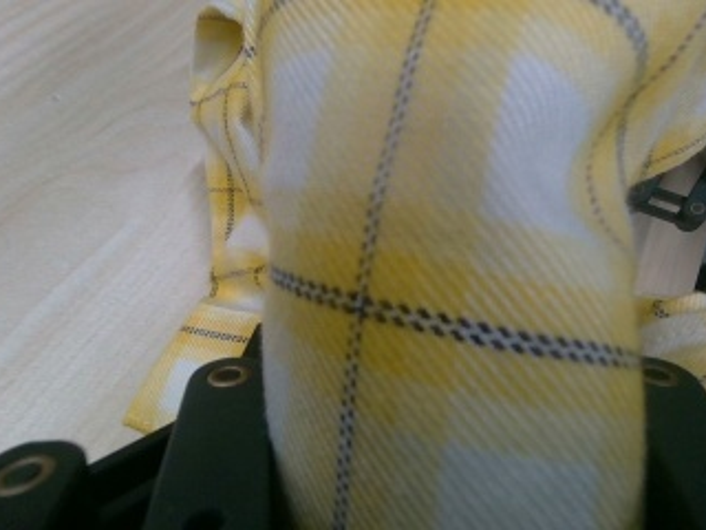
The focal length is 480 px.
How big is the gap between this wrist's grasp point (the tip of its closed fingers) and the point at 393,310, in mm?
58

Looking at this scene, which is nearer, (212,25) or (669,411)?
(669,411)

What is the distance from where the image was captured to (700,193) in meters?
0.181

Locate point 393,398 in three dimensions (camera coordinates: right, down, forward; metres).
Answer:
(0.005, 0.016, 0.056)

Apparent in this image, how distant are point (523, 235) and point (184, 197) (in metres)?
0.155

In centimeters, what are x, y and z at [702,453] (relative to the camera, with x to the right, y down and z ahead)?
(4.7, 2.5, 6.2)

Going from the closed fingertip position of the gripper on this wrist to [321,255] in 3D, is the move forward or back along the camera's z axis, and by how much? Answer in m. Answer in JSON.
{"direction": "back", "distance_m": 0.053}

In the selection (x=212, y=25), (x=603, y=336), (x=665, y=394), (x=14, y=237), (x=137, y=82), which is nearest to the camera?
(x=603, y=336)

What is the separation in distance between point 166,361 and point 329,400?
107 mm

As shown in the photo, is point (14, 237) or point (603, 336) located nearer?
point (603, 336)

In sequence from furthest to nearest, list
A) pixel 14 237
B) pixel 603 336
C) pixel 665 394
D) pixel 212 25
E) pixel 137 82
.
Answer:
pixel 137 82, pixel 14 237, pixel 212 25, pixel 665 394, pixel 603 336

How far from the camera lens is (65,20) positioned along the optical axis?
188 millimetres

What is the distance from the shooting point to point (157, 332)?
0.542ft

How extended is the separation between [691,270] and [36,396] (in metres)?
0.310

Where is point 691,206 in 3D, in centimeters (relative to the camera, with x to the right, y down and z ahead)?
(13.3, -2.3, 18.3)

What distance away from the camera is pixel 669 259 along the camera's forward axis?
0.844 feet

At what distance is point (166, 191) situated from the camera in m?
0.181

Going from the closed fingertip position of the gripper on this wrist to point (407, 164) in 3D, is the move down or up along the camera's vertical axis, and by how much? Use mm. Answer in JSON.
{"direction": "up", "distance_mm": 19}

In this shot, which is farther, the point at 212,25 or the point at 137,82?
the point at 137,82

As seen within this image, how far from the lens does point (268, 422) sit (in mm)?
72

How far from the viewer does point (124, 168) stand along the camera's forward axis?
0.178 meters

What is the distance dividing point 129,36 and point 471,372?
204 mm

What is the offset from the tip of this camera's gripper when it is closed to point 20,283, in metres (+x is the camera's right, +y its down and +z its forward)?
(-0.120, -0.002, 0.043)

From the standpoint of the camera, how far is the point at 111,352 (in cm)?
15.9

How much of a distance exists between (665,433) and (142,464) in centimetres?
7.7

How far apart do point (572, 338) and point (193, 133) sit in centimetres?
17.4

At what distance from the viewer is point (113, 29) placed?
0.193 meters
